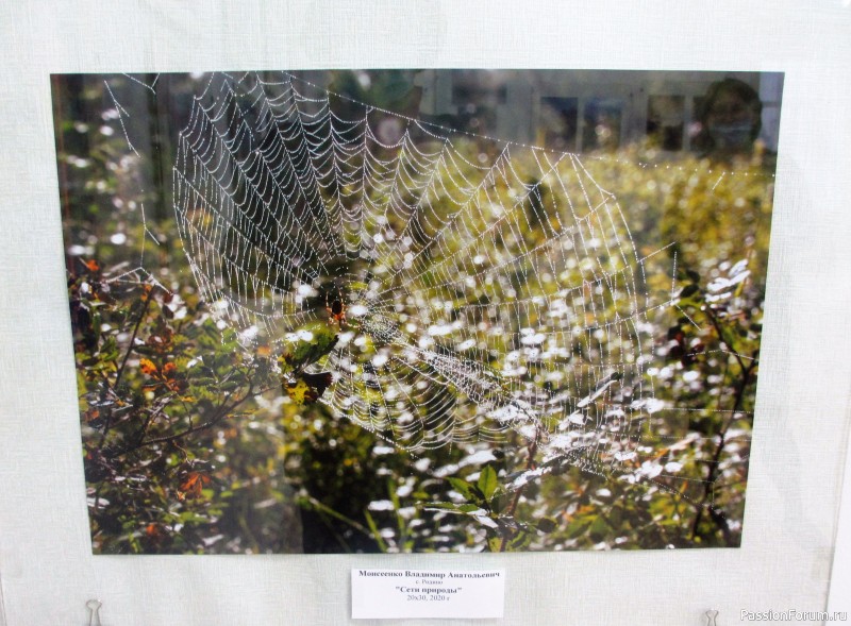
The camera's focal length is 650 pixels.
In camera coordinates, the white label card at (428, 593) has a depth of 30.4 cm.
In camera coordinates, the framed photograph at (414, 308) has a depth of 28.6 cm.
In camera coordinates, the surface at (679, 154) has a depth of 27.5 cm.
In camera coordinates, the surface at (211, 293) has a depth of 28.4 cm.
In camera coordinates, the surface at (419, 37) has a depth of 27.2 cm.
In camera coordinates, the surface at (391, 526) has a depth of 29.9 cm.
